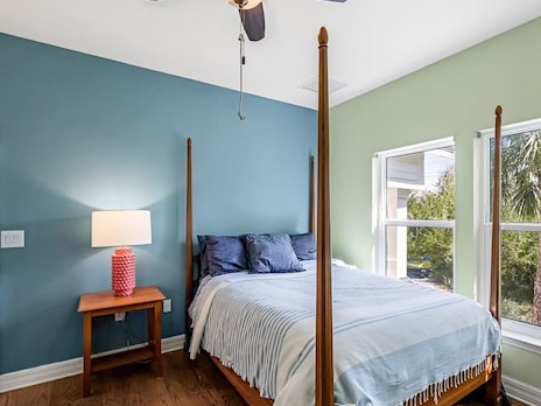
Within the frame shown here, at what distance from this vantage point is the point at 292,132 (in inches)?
150

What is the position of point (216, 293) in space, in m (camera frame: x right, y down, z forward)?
(-0.40, 0.68, 2.46)

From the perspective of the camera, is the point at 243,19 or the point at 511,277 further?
the point at 511,277

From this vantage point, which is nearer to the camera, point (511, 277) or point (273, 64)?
point (511, 277)

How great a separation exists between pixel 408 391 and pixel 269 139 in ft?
9.18

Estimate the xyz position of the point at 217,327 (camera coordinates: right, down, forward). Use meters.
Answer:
(-0.36, 0.87, 2.28)

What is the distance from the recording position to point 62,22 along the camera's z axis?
7.82 feet

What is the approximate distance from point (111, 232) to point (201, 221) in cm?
90

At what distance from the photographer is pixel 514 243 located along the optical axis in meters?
2.21

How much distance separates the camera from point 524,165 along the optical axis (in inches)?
87.1

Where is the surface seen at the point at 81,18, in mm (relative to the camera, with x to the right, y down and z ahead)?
(-1242, -1224, 2324)

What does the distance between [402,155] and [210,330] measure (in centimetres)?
242

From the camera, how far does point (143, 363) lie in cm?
277

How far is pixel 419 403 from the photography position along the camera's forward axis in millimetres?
1532

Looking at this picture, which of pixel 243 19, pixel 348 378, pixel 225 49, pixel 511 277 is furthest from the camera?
pixel 225 49

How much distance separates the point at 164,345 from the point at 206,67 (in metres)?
2.53

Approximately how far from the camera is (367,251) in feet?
11.2

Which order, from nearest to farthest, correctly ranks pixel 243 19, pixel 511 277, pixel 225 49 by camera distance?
pixel 243 19 → pixel 511 277 → pixel 225 49

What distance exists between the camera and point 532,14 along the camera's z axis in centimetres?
200

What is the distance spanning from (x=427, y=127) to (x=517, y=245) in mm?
1204

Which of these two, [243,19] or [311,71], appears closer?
[243,19]

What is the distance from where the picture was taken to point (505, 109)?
7.20 feet

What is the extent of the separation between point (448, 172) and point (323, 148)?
2055 millimetres
